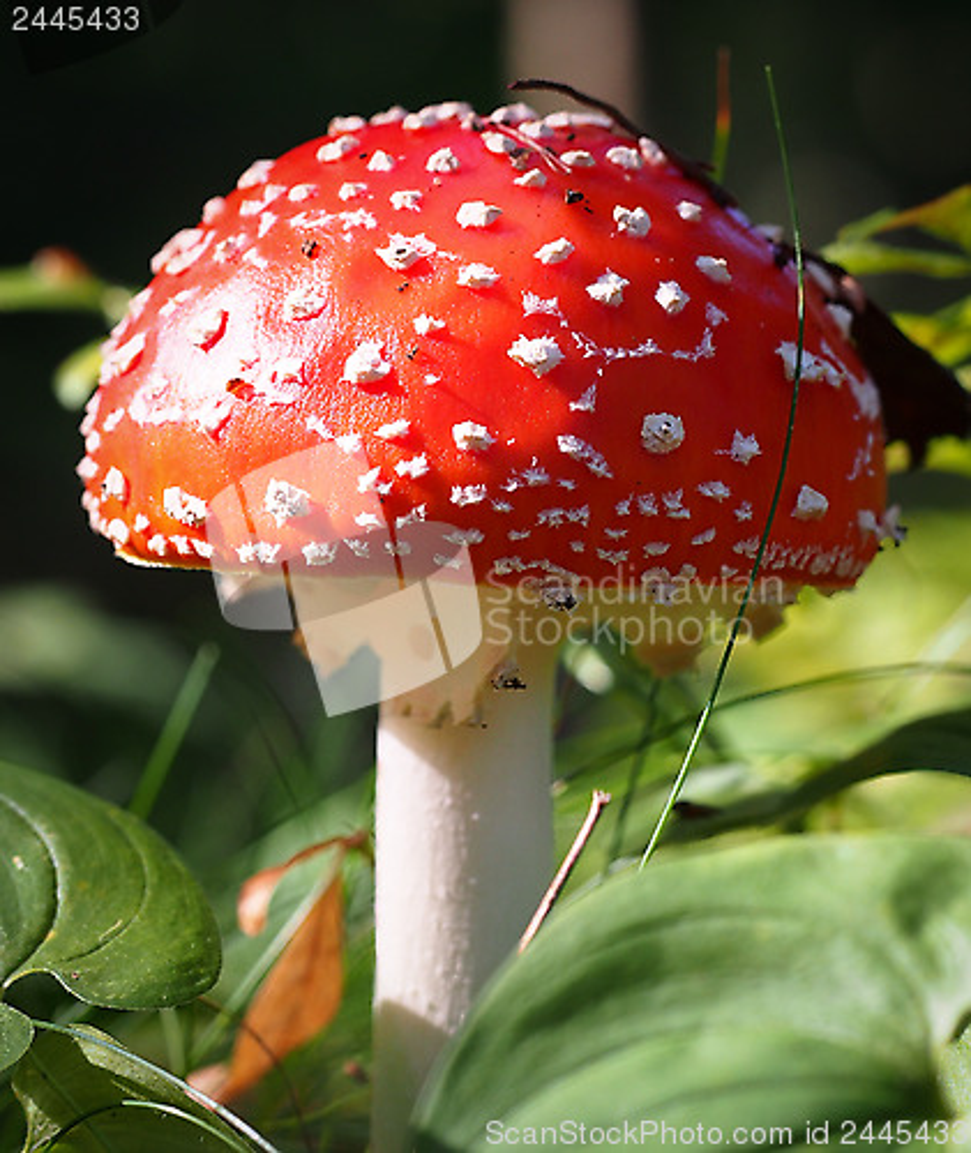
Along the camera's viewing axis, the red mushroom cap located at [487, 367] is twenty-four centimetres out.
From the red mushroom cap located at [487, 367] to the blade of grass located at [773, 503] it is four centimetres.
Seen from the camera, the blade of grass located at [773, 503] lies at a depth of twenty-four centimetres.
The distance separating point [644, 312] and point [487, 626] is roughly five centimetres.
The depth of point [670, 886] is twenty centimetres.
